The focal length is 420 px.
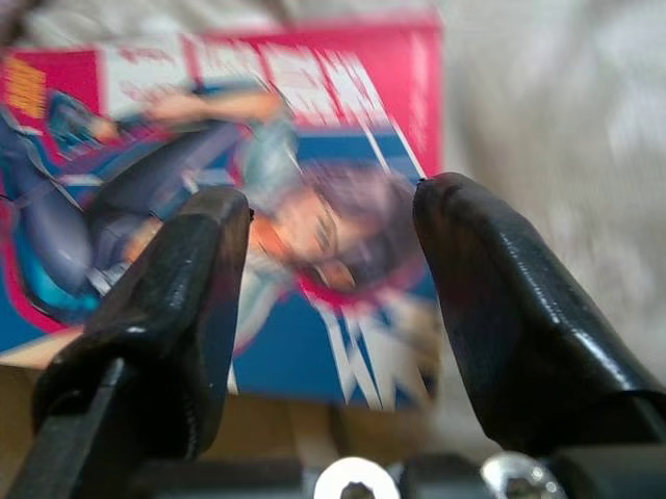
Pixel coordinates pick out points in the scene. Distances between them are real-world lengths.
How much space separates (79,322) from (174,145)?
7.6cm

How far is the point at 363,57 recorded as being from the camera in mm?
167

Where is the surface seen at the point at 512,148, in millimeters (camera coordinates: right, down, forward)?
(69, -36, 153)

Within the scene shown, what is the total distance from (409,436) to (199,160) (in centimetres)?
12.5

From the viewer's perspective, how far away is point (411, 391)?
0.116 meters

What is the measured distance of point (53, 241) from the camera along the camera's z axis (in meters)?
0.159

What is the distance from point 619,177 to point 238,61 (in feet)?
0.513

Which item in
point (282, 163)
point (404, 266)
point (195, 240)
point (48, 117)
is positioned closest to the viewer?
point (195, 240)

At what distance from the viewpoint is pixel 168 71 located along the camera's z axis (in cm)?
18.7

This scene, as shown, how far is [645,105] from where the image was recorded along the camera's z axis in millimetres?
150

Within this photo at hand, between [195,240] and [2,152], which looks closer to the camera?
[195,240]

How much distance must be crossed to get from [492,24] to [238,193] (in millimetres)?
145

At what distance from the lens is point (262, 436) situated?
135mm

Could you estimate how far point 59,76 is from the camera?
0.196m

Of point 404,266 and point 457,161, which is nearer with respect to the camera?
point 404,266

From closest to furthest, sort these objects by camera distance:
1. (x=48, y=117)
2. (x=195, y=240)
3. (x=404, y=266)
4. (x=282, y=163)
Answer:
(x=195, y=240) → (x=404, y=266) → (x=282, y=163) → (x=48, y=117)

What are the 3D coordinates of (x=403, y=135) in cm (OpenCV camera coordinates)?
(2.7, -4.0, 14.9)

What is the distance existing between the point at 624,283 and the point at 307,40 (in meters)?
0.150

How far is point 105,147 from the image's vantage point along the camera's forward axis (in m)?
0.174

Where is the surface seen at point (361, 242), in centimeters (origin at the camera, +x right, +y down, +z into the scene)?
(1.1, -0.1, 13.7)

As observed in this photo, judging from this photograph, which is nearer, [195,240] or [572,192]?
[195,240]

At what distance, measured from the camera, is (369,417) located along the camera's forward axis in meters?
0.132

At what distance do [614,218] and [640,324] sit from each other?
0.116ft
